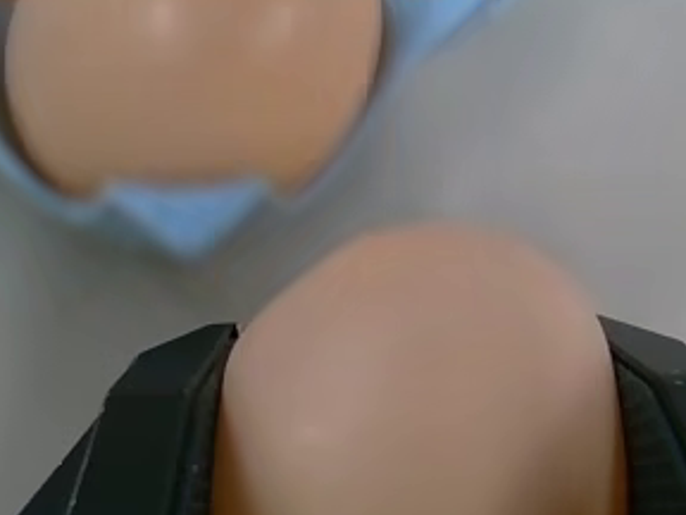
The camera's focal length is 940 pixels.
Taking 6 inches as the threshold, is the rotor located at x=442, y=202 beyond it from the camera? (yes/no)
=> not visible
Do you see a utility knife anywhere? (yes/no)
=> no
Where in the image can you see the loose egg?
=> x=415, y=492
